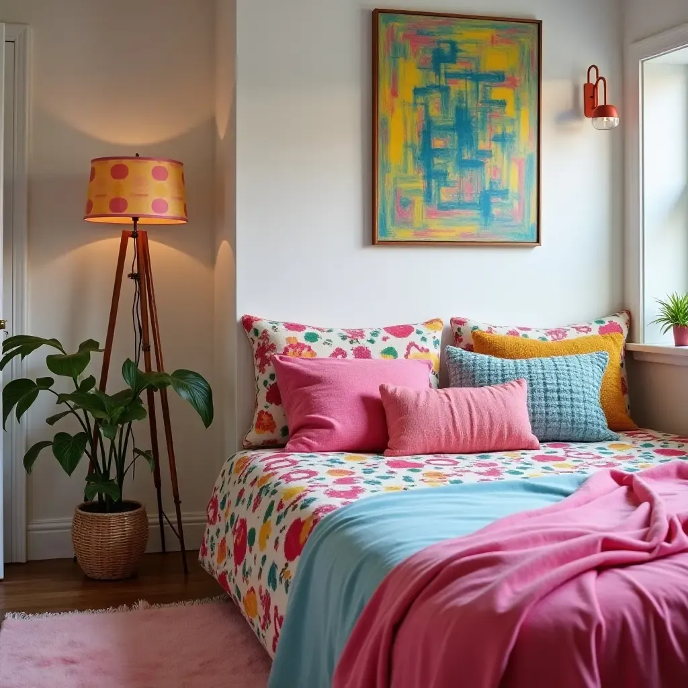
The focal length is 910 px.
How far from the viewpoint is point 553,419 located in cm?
309

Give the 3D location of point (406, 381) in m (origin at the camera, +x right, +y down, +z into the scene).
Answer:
(0.21, 0.13, 3.04)

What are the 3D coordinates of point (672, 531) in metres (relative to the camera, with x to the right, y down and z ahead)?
(0.61, 0.35, 1.68)

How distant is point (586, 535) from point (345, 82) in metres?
2.25

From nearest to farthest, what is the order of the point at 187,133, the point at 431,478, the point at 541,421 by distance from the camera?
1. the point at 431,478
2. the point at 541,421
3. the point at 187,133

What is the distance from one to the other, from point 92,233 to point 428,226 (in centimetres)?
134

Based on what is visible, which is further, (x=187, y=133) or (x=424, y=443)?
(x=187, y=133)

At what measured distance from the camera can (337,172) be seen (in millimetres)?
3367

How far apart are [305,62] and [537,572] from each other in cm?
238

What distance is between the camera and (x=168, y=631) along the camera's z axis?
8.96 ft

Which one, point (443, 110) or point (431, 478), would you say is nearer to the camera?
point (431, 478)

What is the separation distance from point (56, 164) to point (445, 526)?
248cm

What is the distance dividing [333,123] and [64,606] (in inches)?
76.2

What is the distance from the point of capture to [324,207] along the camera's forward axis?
336cm

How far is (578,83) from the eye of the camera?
360 cm

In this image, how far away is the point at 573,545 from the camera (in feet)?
5.00

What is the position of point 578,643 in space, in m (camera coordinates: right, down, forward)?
(0.34, 0.44, 1.33)

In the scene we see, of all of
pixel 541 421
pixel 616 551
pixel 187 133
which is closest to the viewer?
pixel 616 551

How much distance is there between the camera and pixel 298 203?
3328mm

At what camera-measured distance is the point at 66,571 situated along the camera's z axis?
3.40 m

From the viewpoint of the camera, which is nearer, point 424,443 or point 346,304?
point 424,443

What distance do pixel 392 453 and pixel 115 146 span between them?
1.76 meters

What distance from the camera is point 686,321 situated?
3418 mm
